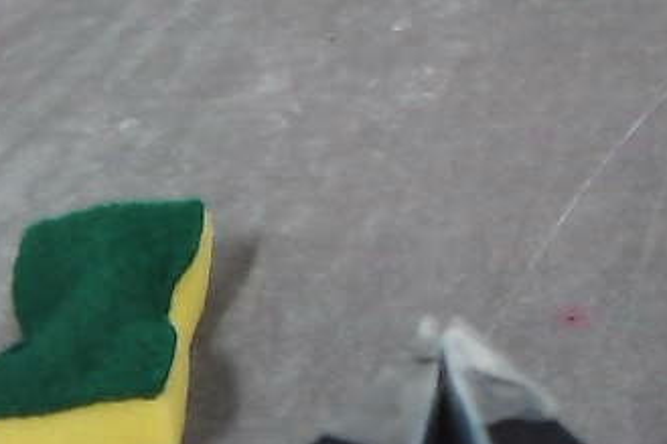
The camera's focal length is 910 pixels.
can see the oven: NO
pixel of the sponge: (88, 341)
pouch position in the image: can't see any pouch
